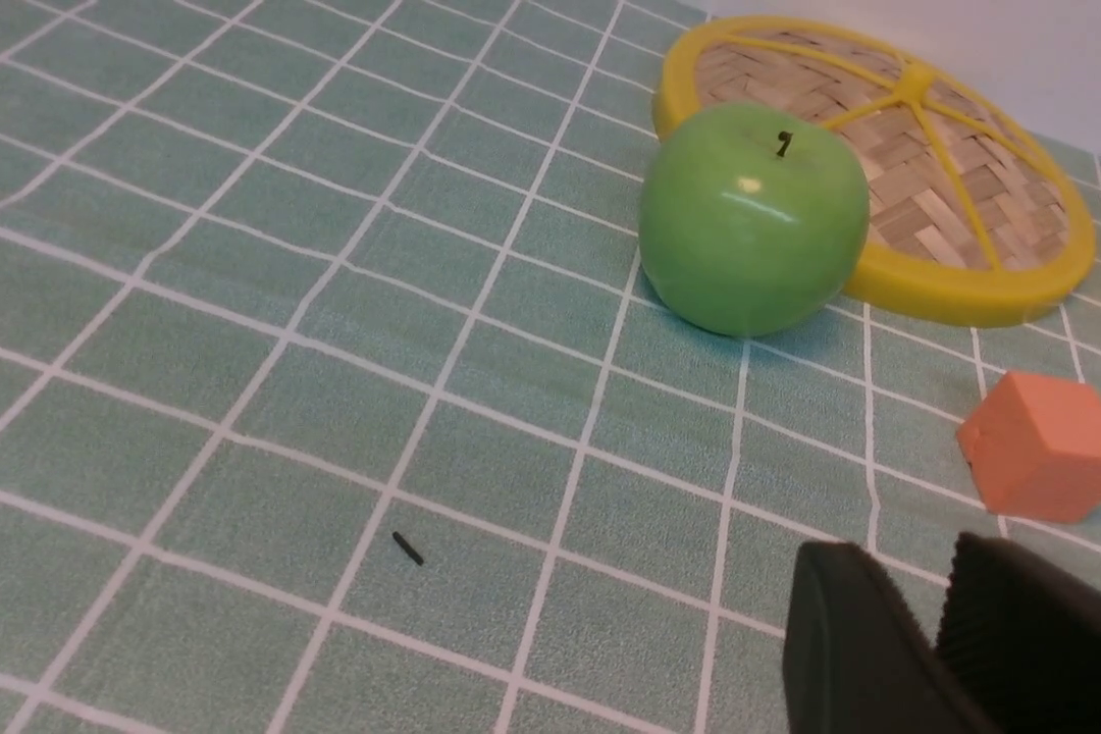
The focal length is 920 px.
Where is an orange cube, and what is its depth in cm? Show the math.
Pixel: (1048, 446)
Endpoints: (984, 503), (1099, 395)
Apparent span = √((1099 - 984)² + (503 - 395)²) = 158 px
Real span ≈ 5.3 cm
Distance from the camera = focal length · real span / apparent span = 920 · 5.3 / 158 = 30.9 cm
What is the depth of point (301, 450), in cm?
25.2
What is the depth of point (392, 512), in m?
0.247
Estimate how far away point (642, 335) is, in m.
0.325
